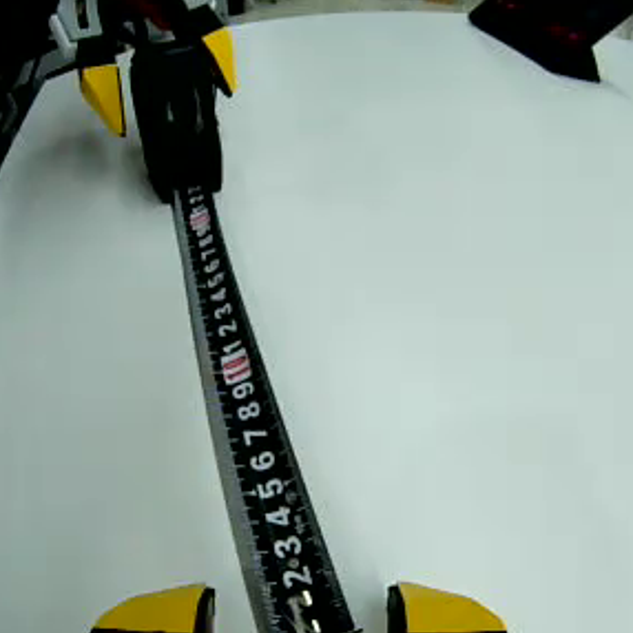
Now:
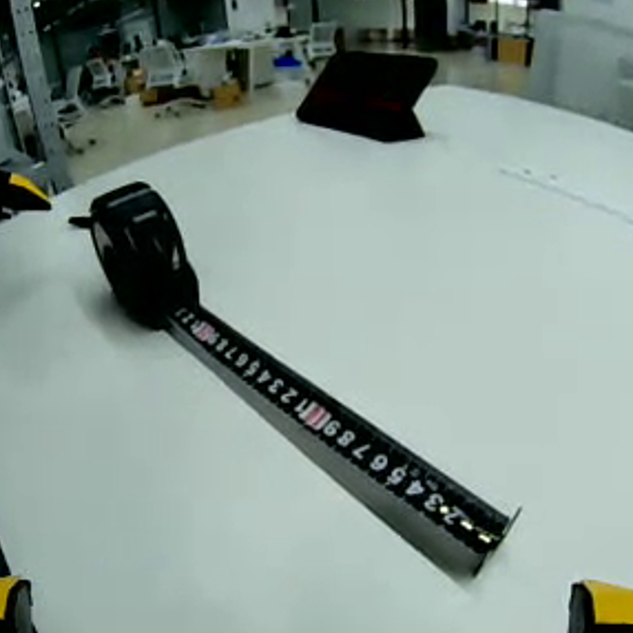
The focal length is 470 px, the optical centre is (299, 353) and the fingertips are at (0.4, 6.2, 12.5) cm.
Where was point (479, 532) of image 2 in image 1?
[313, 616]
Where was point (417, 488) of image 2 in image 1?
[282, 517]
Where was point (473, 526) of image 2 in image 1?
[312, 604]
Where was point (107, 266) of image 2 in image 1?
[140, 125]
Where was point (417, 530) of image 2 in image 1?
[250, 570]
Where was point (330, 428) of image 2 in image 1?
[242, 389]
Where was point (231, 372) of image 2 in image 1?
[193, 278]
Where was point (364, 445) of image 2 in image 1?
[260, 430]
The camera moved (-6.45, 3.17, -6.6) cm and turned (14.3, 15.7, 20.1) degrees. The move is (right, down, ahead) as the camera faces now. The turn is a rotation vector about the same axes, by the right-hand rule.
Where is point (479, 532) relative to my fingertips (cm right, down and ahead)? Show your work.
Match in image 1: (313, 616)
Lens distortion: large, but it mostly cancels out here
With the camera's turn undone = (313, 616) rotated by (-14.3, -15.7, -20.1) degrees = (307, 796)
Disparity in y = 796 - 532 = 264 px
Pixels from centre = 796 - 353 = 443 px
Depth = (focal length · move down - pixels from centre · move ahead) / disparity = (470 · 3.17 - 443 · (-6.6)) / 264 = (1489.9 - (-2923.8)) / 264 = 4413.7 / 264 = 16.7 cm
Right of the camera ≈ 7.1 cm
Down from the camera ≈ 7.1 cm
Offset = (right, down, depth) - fingertips = (7.1, 7.1, 16.7) - (0.4, 6.2, 12.5) = (6.7, 0.9, 4.2) cm
Is that point where the fingertips would close? no
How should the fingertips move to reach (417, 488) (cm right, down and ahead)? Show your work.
Match in image 1: (282, 517)
Lens distortion: small
With the camera's turn undone = (282, 517) rotated by (-14.3, -15.7, -20.1) degrees = (231, 691)
Disparity in y = 691 - 488 = 203 px
Pixels from centre = 691 - 353 = 338 px
Depth = (focal length · move down - pixels from centre · move ahead) / disparity = (470 · 3.17 - 338 · (-6.6)) / 203 = (1489.9 - (-2230.8)) / 203 = 3720.7 / 203 = 18.3 cm
Right of the camera ≈ 4.8 cm
Down from the camera ≈ 5.5 cm
Offset = (right, down, depth) - fingertips = (4.8, 5.5, 18.3) - (0.4, 6.2, 12.5) = (4.4, -0.7, 5.8) cm
Is that point where the fingertips would close? no
